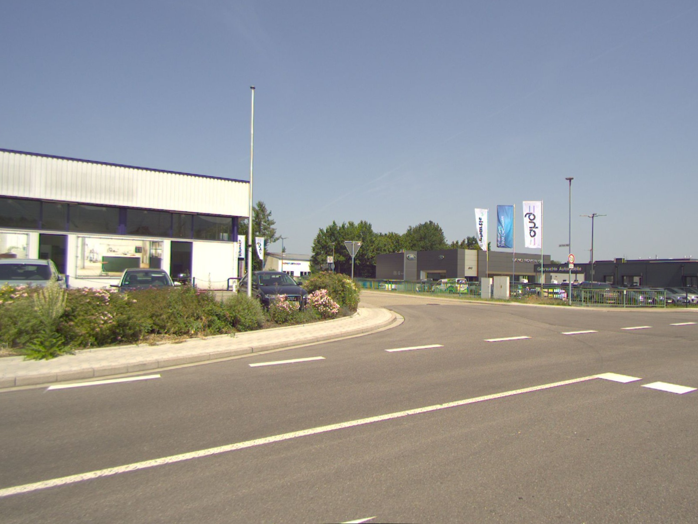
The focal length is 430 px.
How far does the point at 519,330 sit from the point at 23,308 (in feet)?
38.2

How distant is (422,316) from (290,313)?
5.33 m

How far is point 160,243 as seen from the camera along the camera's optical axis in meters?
25.1

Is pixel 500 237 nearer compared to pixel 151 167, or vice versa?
pixel 151 167

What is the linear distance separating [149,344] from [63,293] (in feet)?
6.63

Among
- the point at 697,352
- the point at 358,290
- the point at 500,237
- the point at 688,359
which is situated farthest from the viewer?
the point at 500,237

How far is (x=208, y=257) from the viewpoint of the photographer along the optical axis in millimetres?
26272

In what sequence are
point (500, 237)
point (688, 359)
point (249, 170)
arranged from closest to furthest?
point (688, 359)
point (249, 170)
point (500, 237)

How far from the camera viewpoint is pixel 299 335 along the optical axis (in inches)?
423

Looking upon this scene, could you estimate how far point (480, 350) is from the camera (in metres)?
8.66

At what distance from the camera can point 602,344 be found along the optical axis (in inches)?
364

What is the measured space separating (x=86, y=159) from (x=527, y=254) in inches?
2651

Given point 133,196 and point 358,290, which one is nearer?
point 358,290

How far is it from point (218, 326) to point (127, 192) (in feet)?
53.6

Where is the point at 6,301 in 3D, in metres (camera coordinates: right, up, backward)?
(-6.63, -0.73, -8.72)

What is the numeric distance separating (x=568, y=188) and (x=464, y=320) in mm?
15664

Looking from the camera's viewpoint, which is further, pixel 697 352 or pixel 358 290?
pixel 358 290

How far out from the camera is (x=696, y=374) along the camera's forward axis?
6.17 meters

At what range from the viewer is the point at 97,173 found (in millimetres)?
23267

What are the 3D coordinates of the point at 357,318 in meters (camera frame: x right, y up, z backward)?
(0.27, -1.76, -13.91)

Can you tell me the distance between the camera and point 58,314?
356 inches

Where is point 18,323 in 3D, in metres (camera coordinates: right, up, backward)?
(-6.28, -1.13, -8.53)

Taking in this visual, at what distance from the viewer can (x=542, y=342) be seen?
9766 mm
